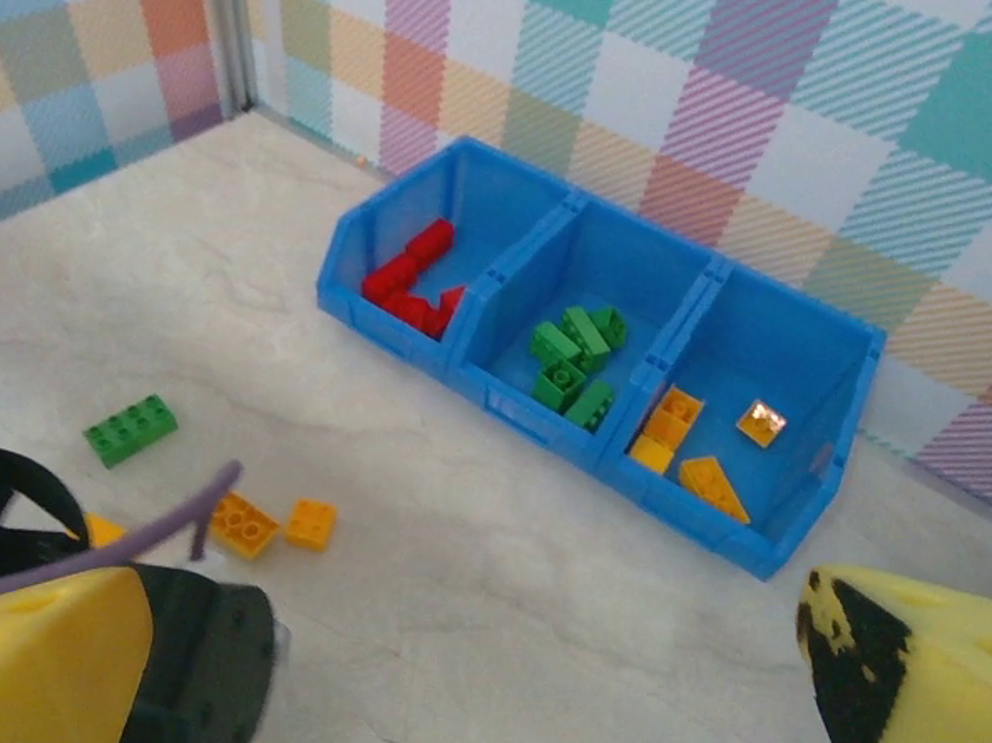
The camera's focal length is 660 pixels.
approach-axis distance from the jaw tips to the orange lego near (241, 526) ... 314 mm
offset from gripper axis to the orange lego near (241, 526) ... left: 168 mm, down: 259 mm
